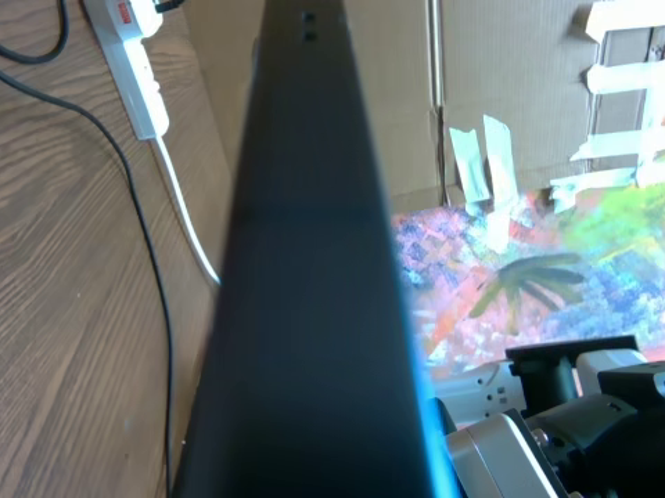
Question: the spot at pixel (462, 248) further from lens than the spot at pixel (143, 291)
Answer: Yes

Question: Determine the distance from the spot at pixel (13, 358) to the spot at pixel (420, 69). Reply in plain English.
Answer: Somewhere around 82.5 centimeters.

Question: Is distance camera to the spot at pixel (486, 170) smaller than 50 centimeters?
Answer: No

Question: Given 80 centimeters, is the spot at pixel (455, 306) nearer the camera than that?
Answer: No

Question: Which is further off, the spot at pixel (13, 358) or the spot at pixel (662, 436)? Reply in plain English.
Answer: The spot at pixel (13, 358), I'd say.

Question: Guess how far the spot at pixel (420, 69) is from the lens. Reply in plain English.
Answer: 87.4 centimeters.

